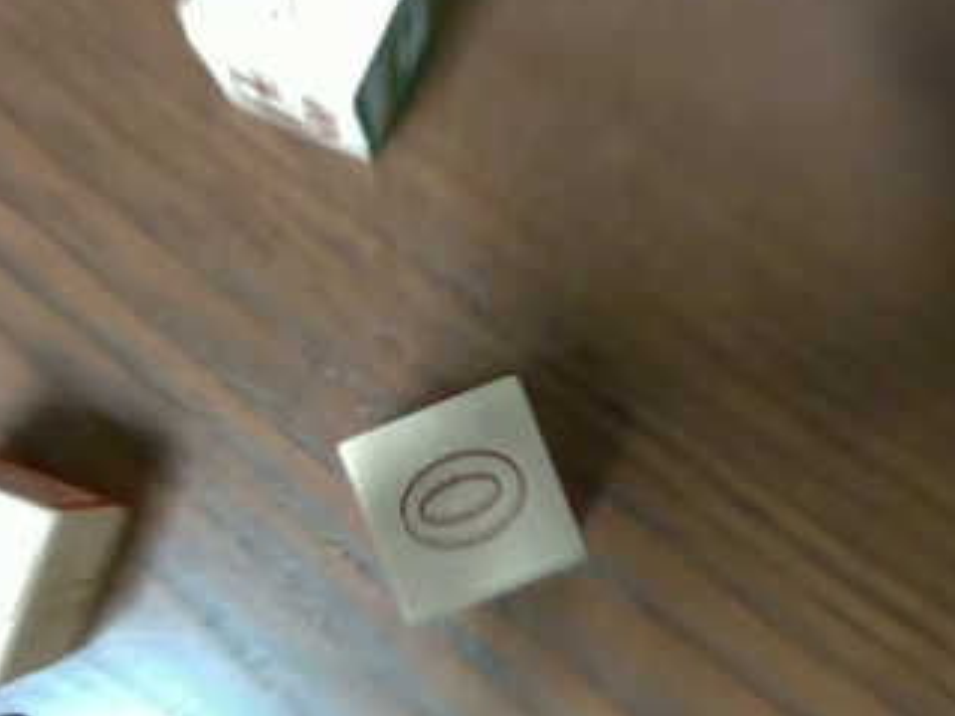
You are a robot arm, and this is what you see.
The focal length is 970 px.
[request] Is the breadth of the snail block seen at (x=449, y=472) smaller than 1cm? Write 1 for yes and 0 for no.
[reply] 0
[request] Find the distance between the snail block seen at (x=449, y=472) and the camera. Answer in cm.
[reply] 14.7
